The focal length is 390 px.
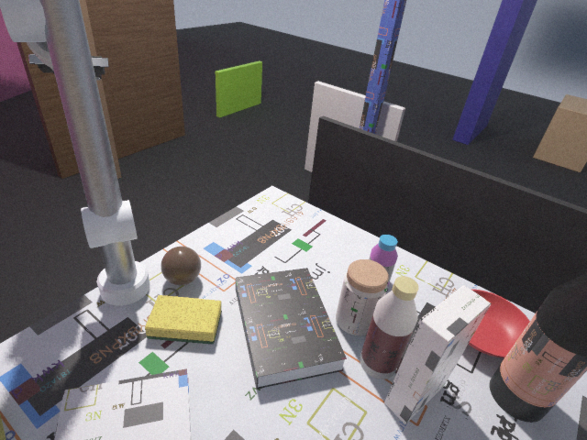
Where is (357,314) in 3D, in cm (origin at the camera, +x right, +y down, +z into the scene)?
(9.6, 14.3, 58.3)

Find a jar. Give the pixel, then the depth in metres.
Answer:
[360,295], 0.560 metres

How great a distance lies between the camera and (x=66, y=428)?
17.66 inches

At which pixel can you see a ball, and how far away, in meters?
(181, 265), 0.631 meters

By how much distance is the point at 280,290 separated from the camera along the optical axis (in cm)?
64.1

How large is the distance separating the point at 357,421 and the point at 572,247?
0.601m

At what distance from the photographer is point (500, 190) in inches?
32.62

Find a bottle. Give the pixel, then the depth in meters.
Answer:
(390, 329), 0.497 meters

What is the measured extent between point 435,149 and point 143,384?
2.654 meters

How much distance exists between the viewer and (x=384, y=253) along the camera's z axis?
66.0 cm

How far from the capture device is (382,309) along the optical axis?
501 millimetres

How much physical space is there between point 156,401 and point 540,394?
0.484m

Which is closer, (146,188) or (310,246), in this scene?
(310,246)

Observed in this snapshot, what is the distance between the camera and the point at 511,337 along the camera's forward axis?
632mm

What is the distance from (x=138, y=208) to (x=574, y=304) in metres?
1.821

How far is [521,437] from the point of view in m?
0.508

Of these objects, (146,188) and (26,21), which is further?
(146,188)

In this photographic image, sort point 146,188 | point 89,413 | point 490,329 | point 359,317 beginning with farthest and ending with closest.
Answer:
1. point 146,188
2. point 490,329
3. point 359,317
4. point 89,413

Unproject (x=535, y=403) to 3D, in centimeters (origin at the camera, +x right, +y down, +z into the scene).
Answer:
(31.3, 23.8, 50.1)

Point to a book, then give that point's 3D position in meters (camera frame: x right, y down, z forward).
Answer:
(286, 328), at (-0.010, 0.163, 0.580)

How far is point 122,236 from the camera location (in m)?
0.560
